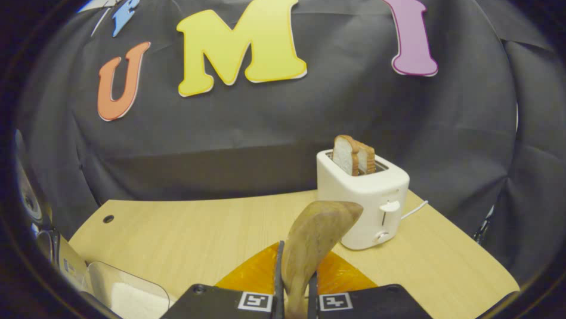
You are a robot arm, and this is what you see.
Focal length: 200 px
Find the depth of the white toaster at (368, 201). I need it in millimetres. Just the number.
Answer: 265
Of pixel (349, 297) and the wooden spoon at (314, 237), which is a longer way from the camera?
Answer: wooden spoon at (314, 237)
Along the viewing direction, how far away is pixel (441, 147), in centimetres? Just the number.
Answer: 44.8
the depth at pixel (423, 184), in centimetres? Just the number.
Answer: 50.8
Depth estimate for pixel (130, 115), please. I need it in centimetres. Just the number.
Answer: 49.1
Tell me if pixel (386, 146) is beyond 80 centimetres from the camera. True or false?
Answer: false
